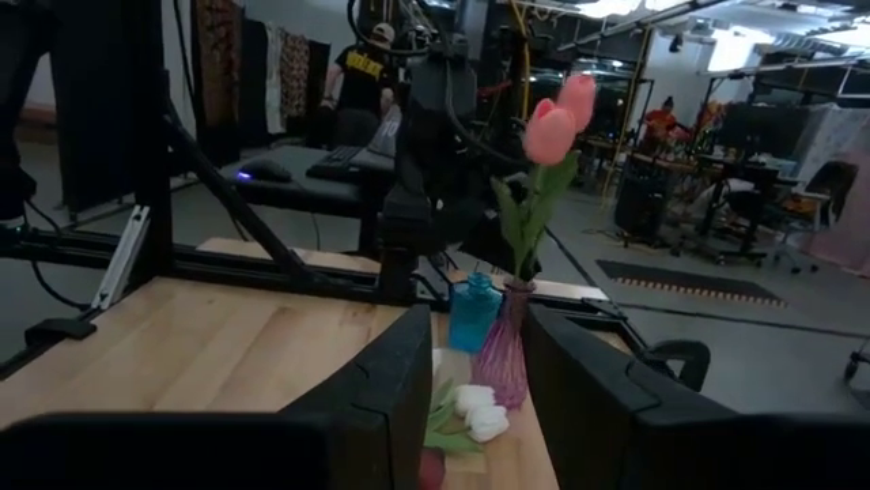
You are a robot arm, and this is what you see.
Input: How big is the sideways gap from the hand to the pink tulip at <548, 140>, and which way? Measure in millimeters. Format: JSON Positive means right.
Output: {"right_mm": 84}
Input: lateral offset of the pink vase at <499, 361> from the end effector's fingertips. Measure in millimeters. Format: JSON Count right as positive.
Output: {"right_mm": 56}
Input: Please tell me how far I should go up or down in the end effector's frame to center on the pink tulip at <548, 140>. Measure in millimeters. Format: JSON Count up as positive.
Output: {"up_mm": 8}
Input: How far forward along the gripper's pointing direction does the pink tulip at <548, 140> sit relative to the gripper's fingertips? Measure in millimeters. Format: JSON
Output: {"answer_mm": 294}
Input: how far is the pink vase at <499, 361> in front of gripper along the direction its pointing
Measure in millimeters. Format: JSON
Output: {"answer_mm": 316}
